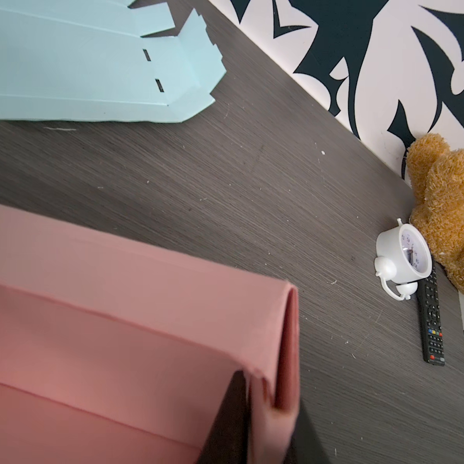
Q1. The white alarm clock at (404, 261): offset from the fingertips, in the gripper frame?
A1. 0.205 metres to the right, 0.121 metres down, 0.270 metres forward

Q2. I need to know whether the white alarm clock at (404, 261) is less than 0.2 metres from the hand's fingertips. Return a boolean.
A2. false

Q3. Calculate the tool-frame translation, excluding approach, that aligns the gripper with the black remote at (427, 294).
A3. 0.264 metres to the right, 0.185 metres down

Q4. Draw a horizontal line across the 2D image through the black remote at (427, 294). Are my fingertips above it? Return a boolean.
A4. false

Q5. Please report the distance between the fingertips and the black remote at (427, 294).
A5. 0.427 metres

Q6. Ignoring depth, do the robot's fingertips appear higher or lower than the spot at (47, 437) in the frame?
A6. higher

